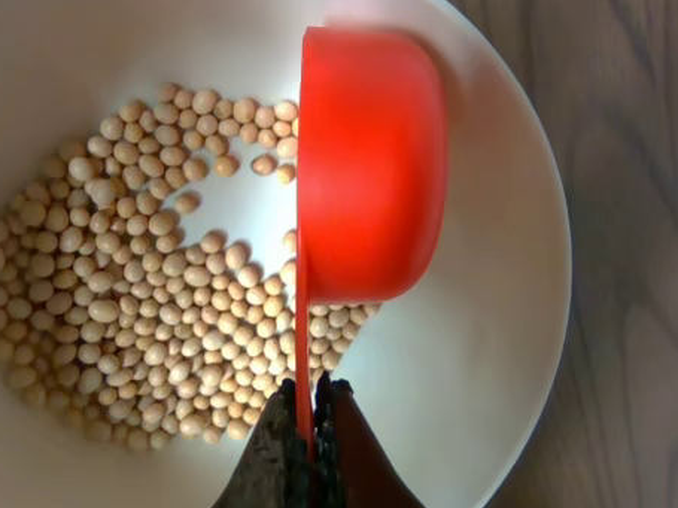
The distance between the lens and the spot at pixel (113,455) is 158 millimeters.
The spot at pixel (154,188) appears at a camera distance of 155 millimeters.
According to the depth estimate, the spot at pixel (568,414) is 294 millimeters from the camera.
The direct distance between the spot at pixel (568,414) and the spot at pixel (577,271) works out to 89 millimeters.
